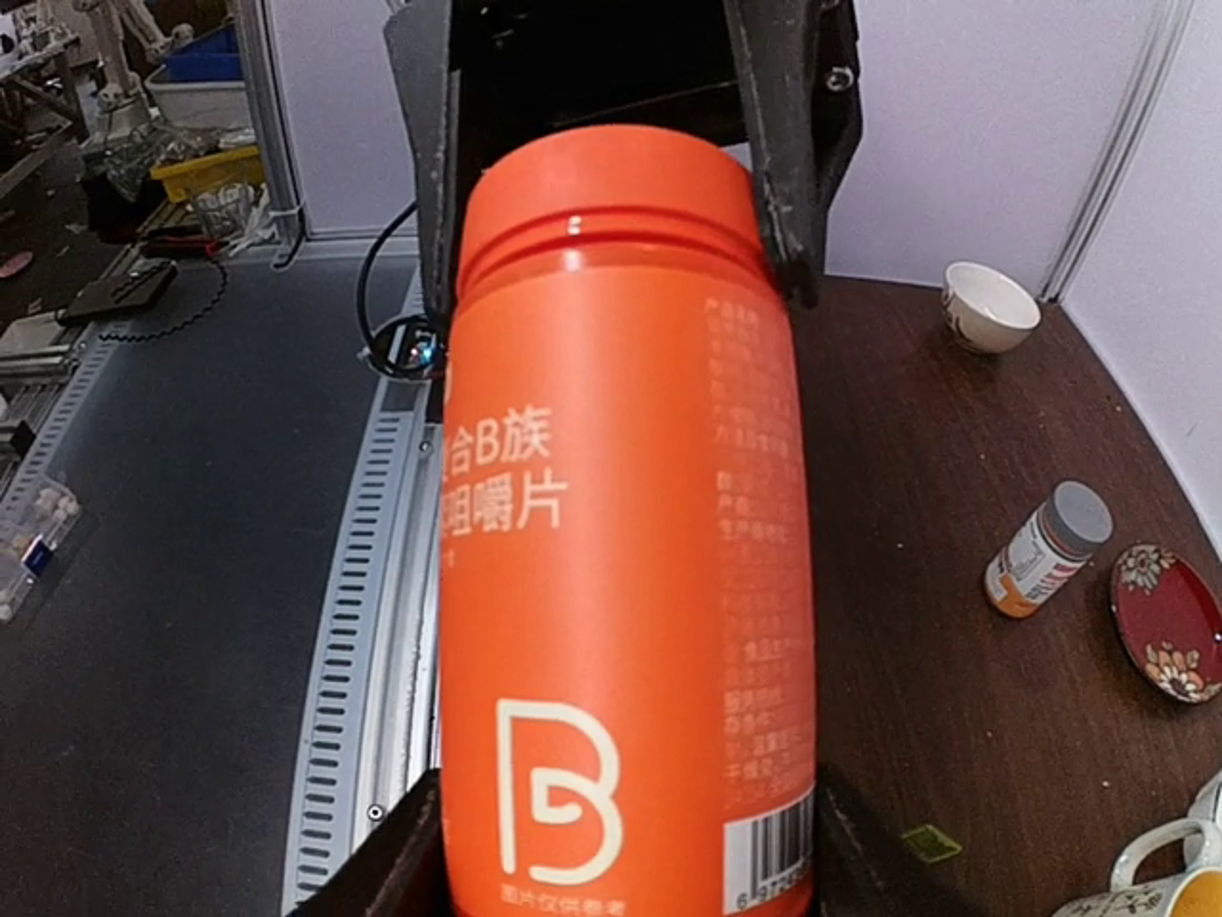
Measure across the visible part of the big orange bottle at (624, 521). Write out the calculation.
Actual size: about 4.8 cm
Endpoints: (443, 521), (806, 521)
Size in pixels = 806 - 443 = 363 px
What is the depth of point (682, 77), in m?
0.140
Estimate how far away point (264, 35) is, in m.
0.492
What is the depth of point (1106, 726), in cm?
36.3
